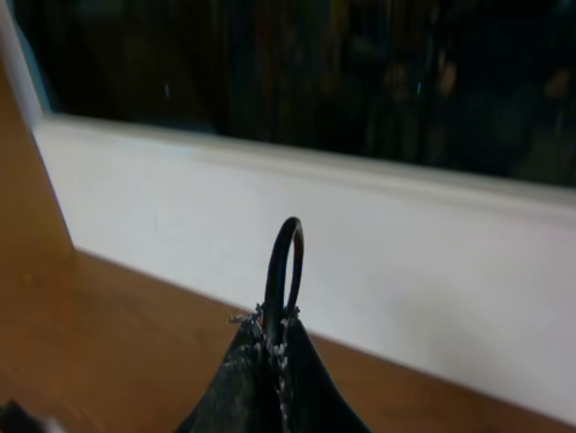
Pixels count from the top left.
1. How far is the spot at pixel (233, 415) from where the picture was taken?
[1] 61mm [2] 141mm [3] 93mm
[1] 61mm
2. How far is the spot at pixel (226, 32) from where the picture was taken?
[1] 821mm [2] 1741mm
[1] 821mm
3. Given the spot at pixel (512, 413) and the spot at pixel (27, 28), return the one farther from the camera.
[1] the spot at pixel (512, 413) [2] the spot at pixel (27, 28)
[2] the spot at pixel (27, 28)
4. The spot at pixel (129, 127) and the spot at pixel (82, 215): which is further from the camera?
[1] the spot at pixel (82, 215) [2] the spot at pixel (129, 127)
[1] the spot at pixel (82, 215)
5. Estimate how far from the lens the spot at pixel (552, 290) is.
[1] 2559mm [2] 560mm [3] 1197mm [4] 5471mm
[2] 560mm
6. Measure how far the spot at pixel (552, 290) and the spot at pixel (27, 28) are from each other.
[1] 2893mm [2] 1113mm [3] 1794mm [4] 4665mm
[2] 1113mm
